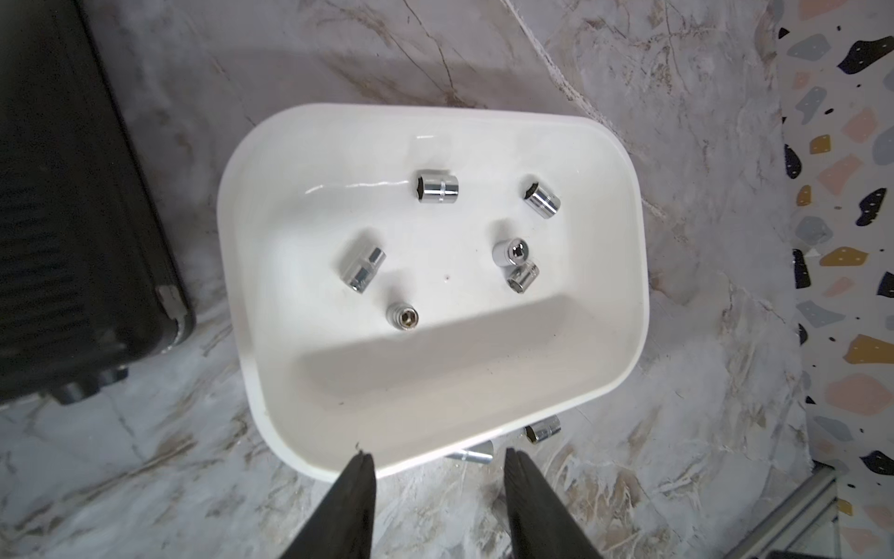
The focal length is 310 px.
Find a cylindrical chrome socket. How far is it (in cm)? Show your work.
Position in the image: (436, 187)
Endpoints: (416, 188), (458, 188)
Size in the image = 458 - 416 = 42 px
Real size: about 2.8 cm
Distance from the camera = focal length * real size / size in the image = 310 * 2.8 / 42 = 20.7 cm
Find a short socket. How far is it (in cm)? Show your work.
Position in the image: (510, 251)
Endpoints: (492, 257), (528, 248)
Size in the image = sqrt((528 - 492)^2 + (257 - 248)^2) = 37 px
Real size: about 2.7 cm
Distance from the camera = focal length * real size / size in the image = 310 * 2.7 / 37 = 22.6 cm
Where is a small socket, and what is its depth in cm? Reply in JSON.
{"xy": [402, 313], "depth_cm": 19.1}
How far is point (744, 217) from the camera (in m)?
0.373
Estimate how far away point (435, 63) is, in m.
0.227
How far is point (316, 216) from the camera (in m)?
0.197
